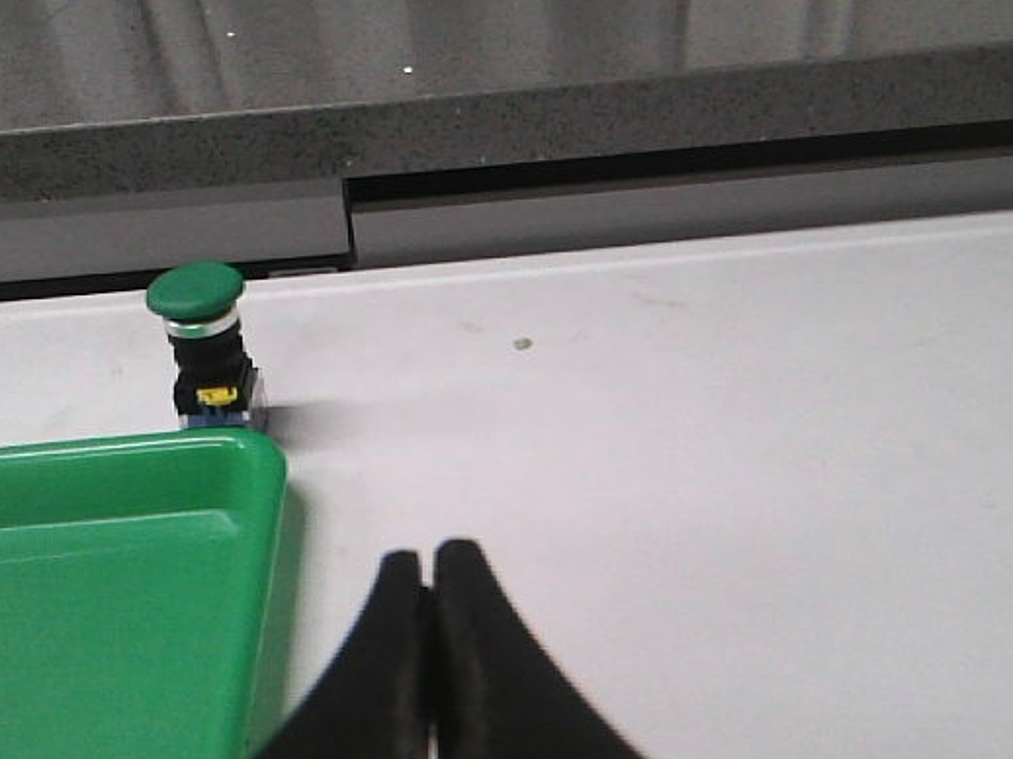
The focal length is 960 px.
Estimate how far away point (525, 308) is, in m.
0.494
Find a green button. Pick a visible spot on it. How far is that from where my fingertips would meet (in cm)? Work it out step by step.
Where the fingertips would meet: at (446, 619), depth ≈ 11.7 cm
Green button: at (196, 290), depth ≈ 37.5 cm
Forward = object depth − fingertip depth = 37.5 − 11.7 = 25.8 cm
Right of the fingertips ≈ -9.1 cm
Down from the fingertips ≈ -5.7 cm
Distance = √(forward² + right² + down²) = √(25.8² + (-9.1)² + (-5.7)²) = 27.9 cm
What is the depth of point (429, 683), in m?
0.086
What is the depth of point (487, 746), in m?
0.073
